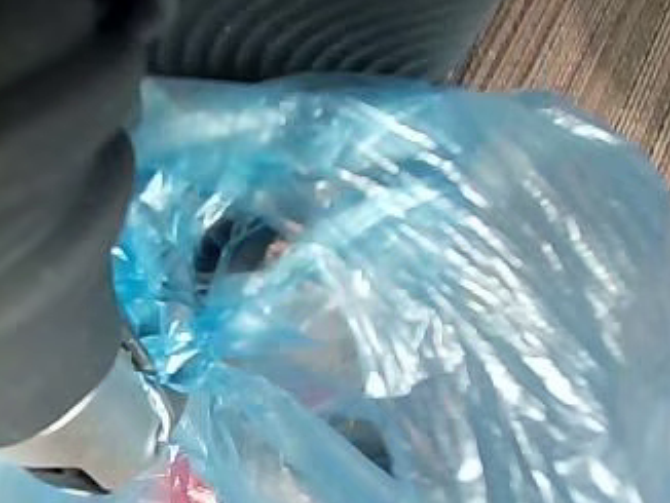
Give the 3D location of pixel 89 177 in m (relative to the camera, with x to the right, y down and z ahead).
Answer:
(-0.025, -0.008, 0.060)

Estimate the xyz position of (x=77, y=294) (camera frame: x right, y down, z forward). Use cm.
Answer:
(-3.0, 0.5, 6.9)

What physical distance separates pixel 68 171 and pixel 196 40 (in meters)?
0.032

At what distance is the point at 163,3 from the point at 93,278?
0.033 m

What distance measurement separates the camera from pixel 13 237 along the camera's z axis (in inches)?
2.16

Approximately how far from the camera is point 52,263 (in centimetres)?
6.2

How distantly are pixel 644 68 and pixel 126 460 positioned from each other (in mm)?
507

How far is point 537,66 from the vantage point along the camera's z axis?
543 millimetres

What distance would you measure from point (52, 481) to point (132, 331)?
0.033 meters

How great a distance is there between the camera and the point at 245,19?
7.9cm

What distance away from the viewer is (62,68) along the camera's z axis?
4.7 centimetres

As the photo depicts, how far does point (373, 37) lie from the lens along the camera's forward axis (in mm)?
91

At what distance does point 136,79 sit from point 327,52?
0.133 ft

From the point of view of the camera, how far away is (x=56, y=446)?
0.093 metres

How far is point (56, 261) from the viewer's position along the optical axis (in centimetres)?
6.2

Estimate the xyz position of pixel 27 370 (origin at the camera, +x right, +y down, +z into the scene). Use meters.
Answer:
(-0.040, 0.016, 0.075)

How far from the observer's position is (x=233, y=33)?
8.1 centimetres
